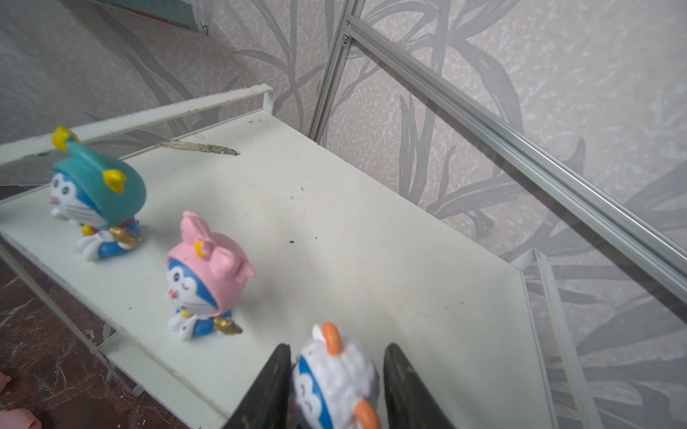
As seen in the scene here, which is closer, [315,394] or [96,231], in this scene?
[315,394]

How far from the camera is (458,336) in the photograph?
150mm

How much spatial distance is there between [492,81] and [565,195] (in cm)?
18.7

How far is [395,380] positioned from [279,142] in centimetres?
19.6

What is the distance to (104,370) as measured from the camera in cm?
33.0

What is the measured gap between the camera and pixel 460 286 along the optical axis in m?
0.179

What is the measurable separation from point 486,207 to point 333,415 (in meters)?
0.412

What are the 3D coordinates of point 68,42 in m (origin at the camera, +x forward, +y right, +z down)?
(0.403, -0.443, -0.273)

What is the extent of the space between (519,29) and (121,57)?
65.7cm

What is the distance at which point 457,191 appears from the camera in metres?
0.427

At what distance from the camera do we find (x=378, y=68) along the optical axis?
53.3cm

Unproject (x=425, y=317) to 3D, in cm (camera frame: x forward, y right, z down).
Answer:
(15.0, 5.7, 5.9)

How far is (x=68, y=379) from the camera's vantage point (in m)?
0.314

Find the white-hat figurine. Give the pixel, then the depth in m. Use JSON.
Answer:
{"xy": [335, 383], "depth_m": 0.072}

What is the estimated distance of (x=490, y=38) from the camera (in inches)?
14.06

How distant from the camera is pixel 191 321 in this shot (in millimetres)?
99

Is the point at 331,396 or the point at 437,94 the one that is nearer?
the point at 331,396

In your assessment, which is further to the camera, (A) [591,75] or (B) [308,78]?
(B) [308,78]
